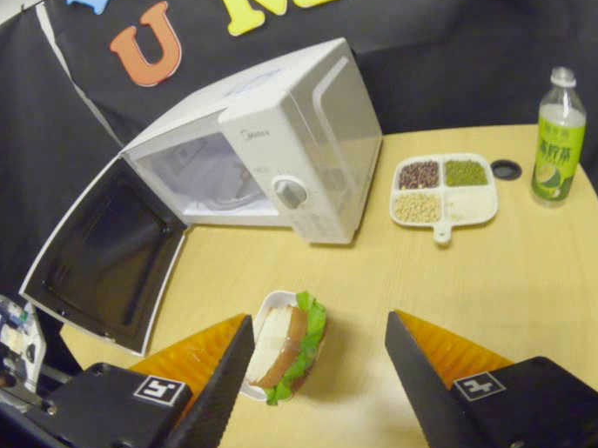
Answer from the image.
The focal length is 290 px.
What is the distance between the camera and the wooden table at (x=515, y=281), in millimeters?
244 mm
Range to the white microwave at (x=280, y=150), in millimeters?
276 mm
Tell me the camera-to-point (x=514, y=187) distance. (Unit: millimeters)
323 mm
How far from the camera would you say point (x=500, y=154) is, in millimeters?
381 mm
